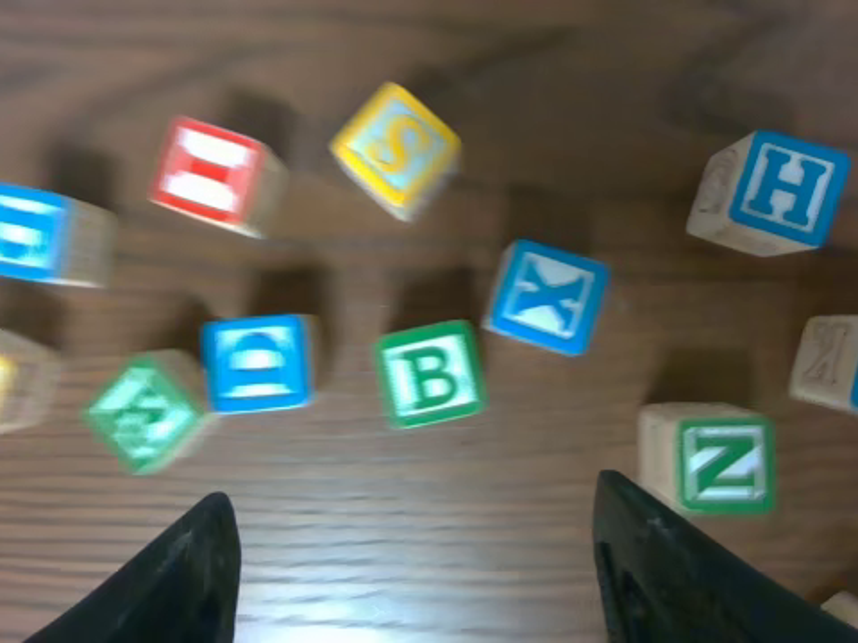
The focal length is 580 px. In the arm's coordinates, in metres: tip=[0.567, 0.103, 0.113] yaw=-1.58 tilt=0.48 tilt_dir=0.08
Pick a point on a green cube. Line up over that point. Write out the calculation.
Green cube: pixel (426, 356)
Going straight down, the gripper lands at: (415, 429)
Error right in the picture ≈ 0.004 m
Error up in the picture ≈ 0.027 m
Picture right, in the arm's axes = (cos(yaw), sin(yaw)) = (cos(-1.58), sin(-1.58)) = (-0.009, -1.000)
Picture up, in the arm's axes = (-sin(yaw), cos(yaw)) = (1.000, -0.009)
Move = error right × picture right + error up × picture up = 0.004 × (-0.009, -1.000) + 0.027 × (1.000, -0.009) = (0.027, -0.004) m
New position = tip + move = (0.567, 0.103) + (0.027, -0.004) = (0.594, 0.099) m
Length of the move = √(0.027² + (-0.004)²) = 0.027 m
Lined up before the move (within 0.02 m)? 0.027 ≥ 0.02, so no
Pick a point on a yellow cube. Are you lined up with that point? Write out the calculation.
Yellow cube: pixel (394, 145)
Going straight down, the gripper lands at: (415, 429)
Error right in the picture ≈ -0.007 m
Error up in the picture ≈ 0.094 m
Picture right, in the arm's axes = (cos(yaw), sin(yaw)) = (cos(-1.58), sin(-1.58)) = (-0.009, -1.000)
Picture up, in the arm's axes = (-sin(yaw), cos(yaw)) = (1.000, -0.009)
Move = error right × picture right + error up × picture up = -0.007 × (-0.009, -1.000) + 0.094 × (1.000, -0.009) = (0.094, 0.006) m
New position = tip + move = (0.567, 0.103) + (0.094, 0.006) = (0.661, 0.109) m
Length of the move = √(0.094² + 0.006²) = 0.094 m
Lined up (within 0.02 m)? 0.094 ≥ 0.02, so no
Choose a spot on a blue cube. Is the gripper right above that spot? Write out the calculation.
Blue cube: pixel (553, 283)
Going straight down, the gripper lands at: (415, 429)
Error right in the picture ≈ 0.044 m
Error up in the picture ≈ 0.050 m
Picture right, in the arm's axes = (cos(yaw), sin(yaw)) = (cos(-1.58), sin(-1.58)) = (-0.009, -1.000)
Picture up, in the arm's axes = (-sin(yaw), cos(yaw)) = (1.000, -0.009)
Move = error right × picture right + error up × picture up = 0.044 × (-0.009, -1.000) + 0.050 × (1.000, -0.009) = (0.050, -0.044) m
New position = tip + move = (0.567, 0.103) + (0.050, -0.044) = (0.617, 0.059) m
Length of the move = √(0.050² + (-0.044)²) = 0.067 m
Lined up (within 0.02 m)? 0.067 ≥ 0.02, so no
